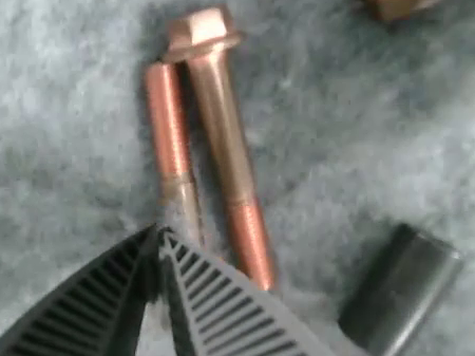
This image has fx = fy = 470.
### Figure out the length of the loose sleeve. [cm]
3.4

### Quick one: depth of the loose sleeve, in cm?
12.4

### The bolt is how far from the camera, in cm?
11.9

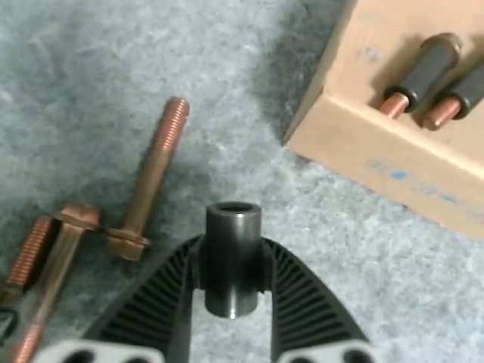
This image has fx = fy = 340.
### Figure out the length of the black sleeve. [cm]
3.8

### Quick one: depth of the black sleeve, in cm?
10.9

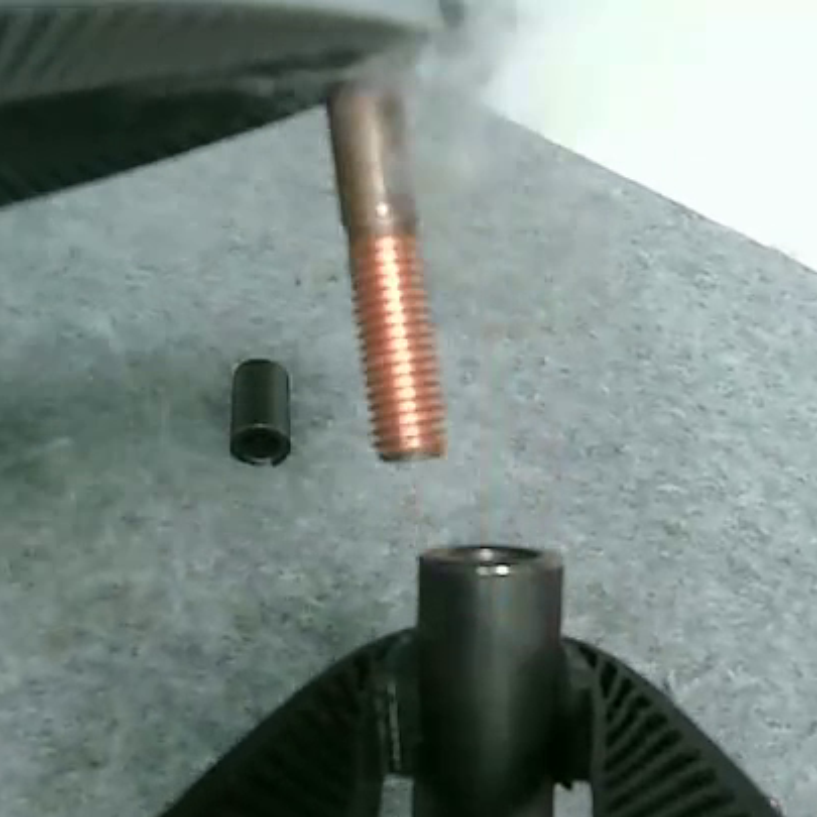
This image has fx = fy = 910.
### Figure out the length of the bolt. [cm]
4.6

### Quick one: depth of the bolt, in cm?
11.2

